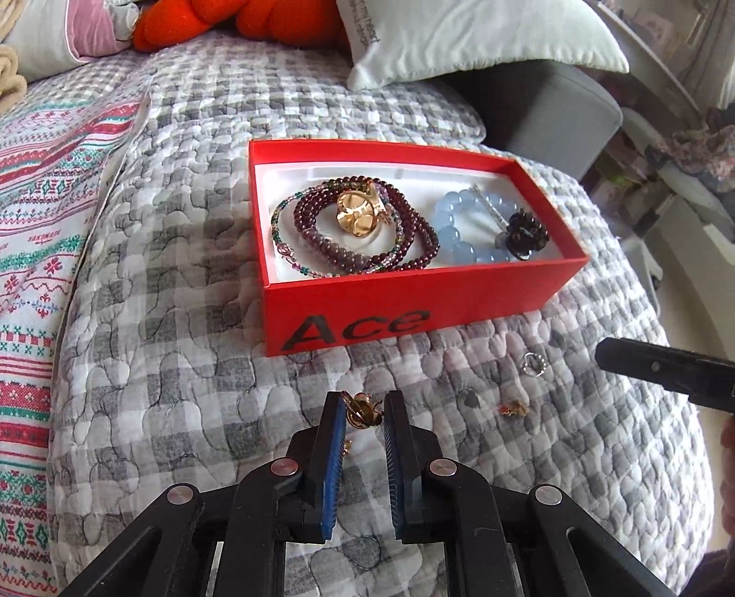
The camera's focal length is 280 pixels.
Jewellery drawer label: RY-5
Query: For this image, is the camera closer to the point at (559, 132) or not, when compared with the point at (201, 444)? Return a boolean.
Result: False
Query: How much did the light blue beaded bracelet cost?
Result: The photo can't show what the bracelet cost.
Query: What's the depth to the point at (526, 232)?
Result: 6.5 inches.
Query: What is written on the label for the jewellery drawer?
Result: The jewellery drawer label reads RY-5.
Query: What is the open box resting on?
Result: A grey and white checked quilt
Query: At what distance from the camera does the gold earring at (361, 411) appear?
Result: 4.8 inches.
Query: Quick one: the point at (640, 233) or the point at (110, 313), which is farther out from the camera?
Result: The point at (640, 233).
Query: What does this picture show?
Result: A black gripper holds a small gold-coloured piece of jewellery in front of an open red box of beaded bracelets on a grey and white checked quilt.
